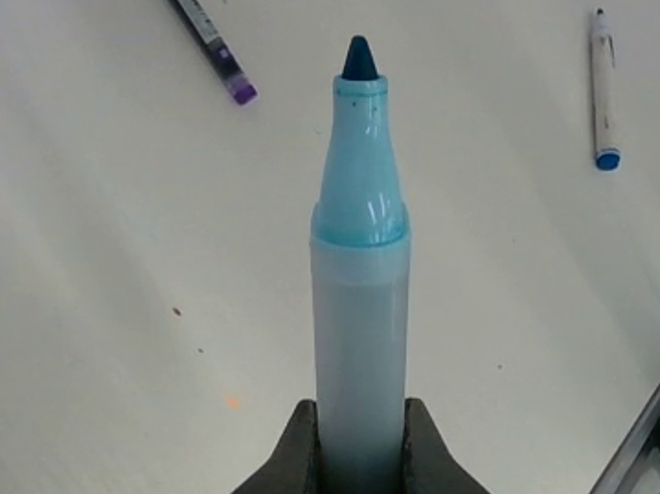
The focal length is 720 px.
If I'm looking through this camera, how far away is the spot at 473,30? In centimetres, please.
45.8 cm
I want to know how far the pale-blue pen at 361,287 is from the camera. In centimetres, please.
10.0 cm
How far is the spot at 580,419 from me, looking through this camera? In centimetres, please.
39.8 cm
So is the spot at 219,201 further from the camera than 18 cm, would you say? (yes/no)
Yes
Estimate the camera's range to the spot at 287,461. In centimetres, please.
10.6 cm
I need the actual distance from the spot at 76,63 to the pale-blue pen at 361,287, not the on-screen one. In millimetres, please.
232 mm
